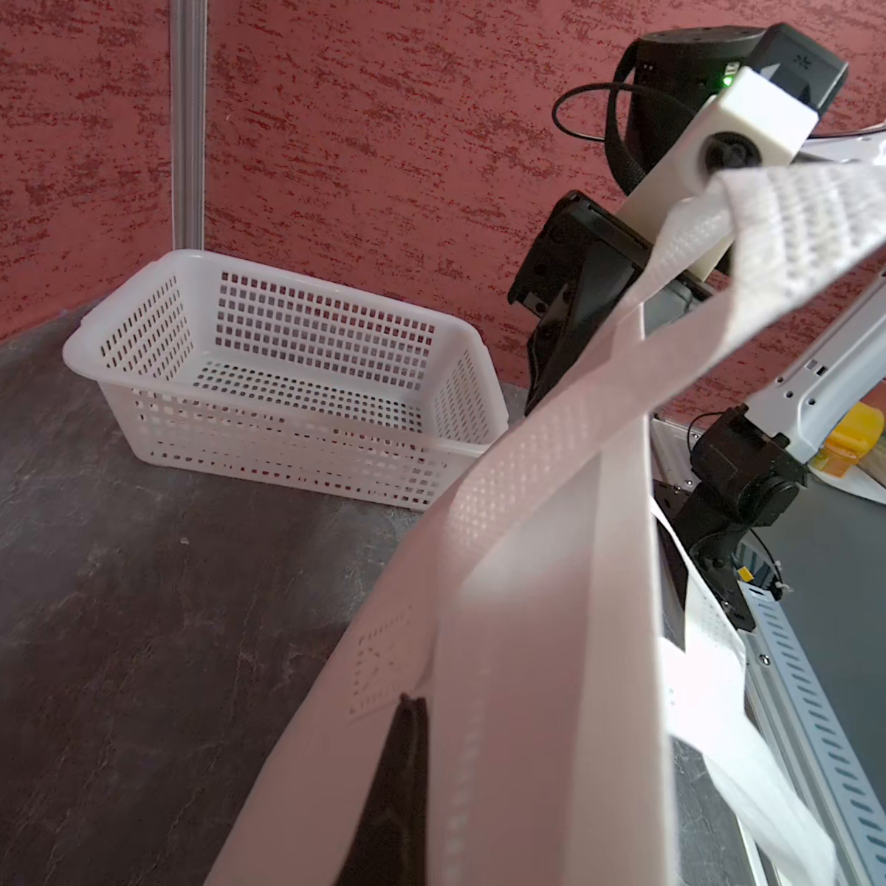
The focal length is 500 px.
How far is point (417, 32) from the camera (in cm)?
62.6
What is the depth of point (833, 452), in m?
0.80
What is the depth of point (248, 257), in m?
0.81
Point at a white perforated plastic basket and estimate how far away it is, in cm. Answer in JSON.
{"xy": [263, 373], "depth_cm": 58.3}
